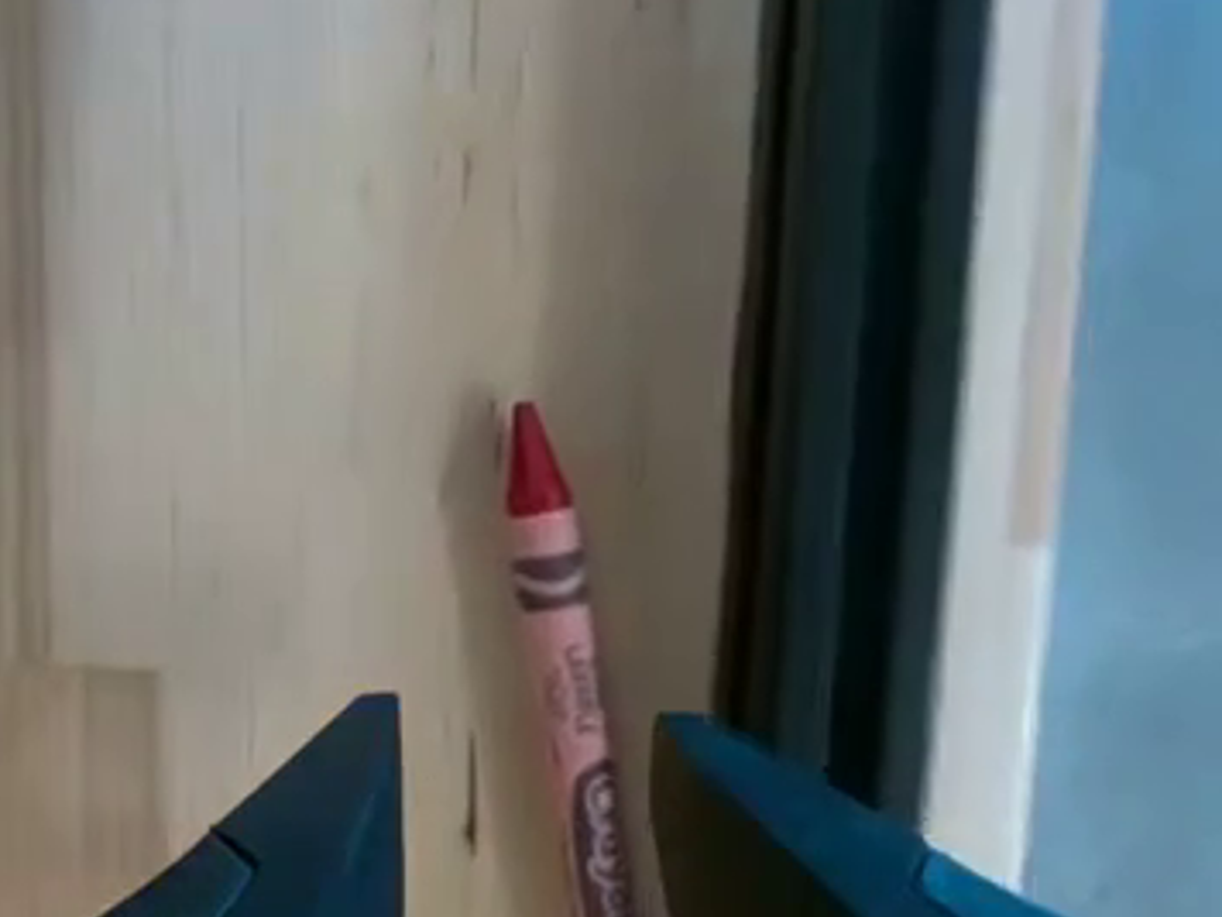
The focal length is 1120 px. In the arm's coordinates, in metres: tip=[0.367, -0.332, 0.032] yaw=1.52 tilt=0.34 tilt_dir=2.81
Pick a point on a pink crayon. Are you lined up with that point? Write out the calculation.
Pink crayon: pixel (540, 503)
Where the gripper would land: (510, 699)
Error right in the picture: about 0.003 m
Error up in the picture: about 0.025 m
Picture right, in the arm's axes = (cos(yaw), sin(yaw)) = (cos(1.52), sin(1.52)) = (0.051, 0.999)
Picture up, in the arm's axes = (-sin(yaw), cos(yaw)) = (-0.999, 0.051)
Move = error right * picture right + error up * picture up = 0.003 * (0.051, 0.999) + 0.025 * (-0.999, 0.051) = (-0.025, 0.004) m
Target = tip + move = (0.367, -0.332) + (-0.025, 0.004) = (0.342, -0.328) m
Length of the move = sqrt((-0.025)^2 + 0.004^2) = 0.025 m
Lined up (within 0.02 m)? 0.025 >= 0.02, so no
